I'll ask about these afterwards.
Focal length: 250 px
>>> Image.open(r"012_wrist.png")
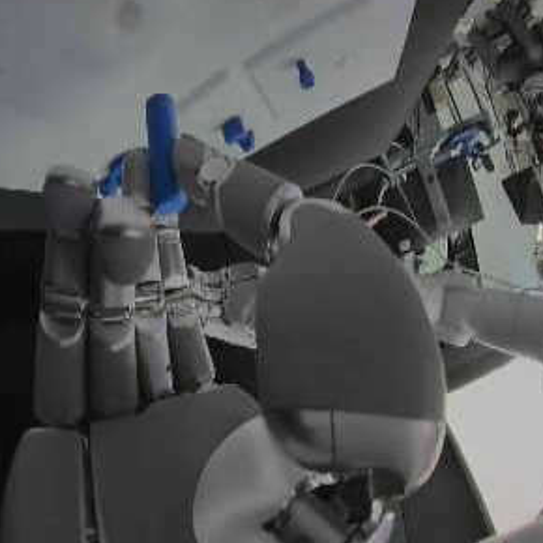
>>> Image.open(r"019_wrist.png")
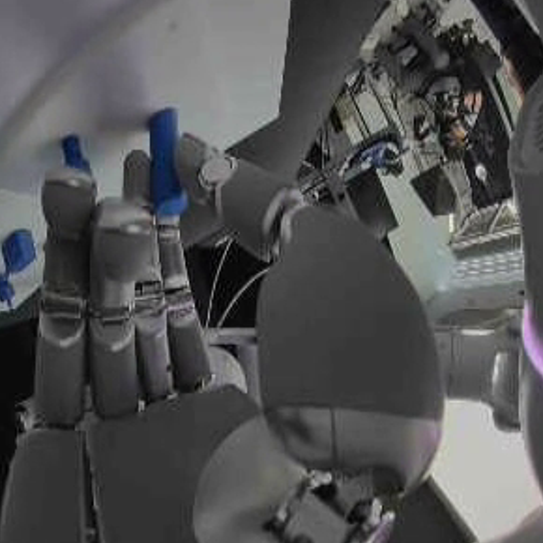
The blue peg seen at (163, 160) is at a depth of 4.2 inches.
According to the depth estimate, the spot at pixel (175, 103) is 4.7 inches from the camera.
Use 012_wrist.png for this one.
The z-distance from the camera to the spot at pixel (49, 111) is 4.4 inches.
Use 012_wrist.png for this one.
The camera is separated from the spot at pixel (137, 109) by 6.5 inches.
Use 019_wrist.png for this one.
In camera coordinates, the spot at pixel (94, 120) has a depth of 3.5 inches.
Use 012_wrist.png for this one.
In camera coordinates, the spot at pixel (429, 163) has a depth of 44.9 inches.
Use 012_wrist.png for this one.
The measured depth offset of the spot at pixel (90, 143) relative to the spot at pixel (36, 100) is 2.7 inches.
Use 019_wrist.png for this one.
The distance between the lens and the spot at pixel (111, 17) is 2.2 inches.
